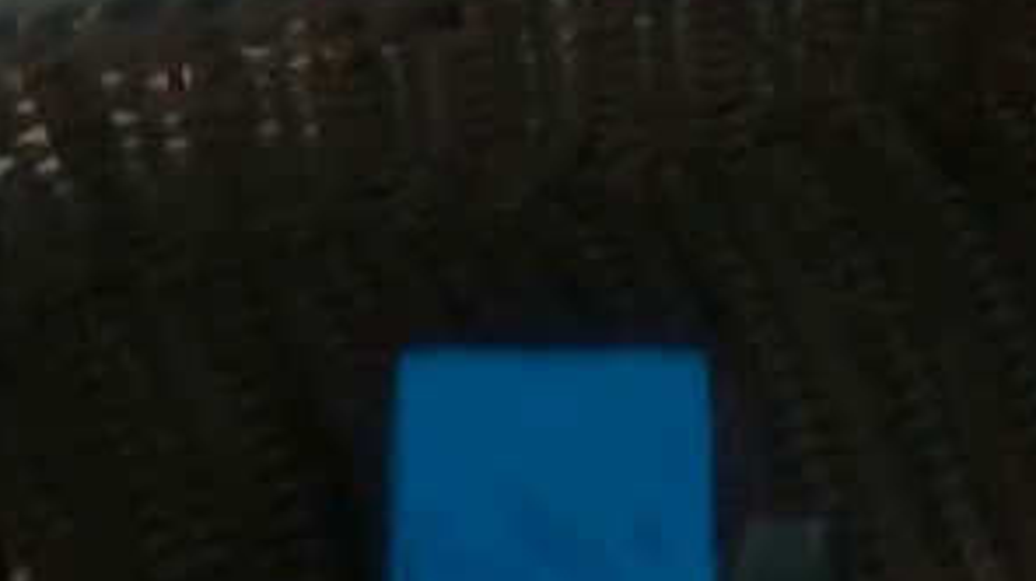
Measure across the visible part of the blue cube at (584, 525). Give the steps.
Actual size ≈ 5.0 cm
Endpoints: (388, 522), (714, 527)
Apparent size = √((714 - 388)² + (527 - 522)²) = 326 px
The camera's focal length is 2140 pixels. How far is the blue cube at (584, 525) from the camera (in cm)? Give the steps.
Depth = focal length × actual size / apparent size = 2140 × 5.0 / 326 = 32.8 cm
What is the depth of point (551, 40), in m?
0.385
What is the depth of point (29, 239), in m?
0.375
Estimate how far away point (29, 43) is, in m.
0.347
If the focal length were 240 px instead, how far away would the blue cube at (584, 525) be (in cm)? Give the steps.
Depth = focal length × actual size / apparent size = 240 × 5.0 / 326 = 3.7 cm
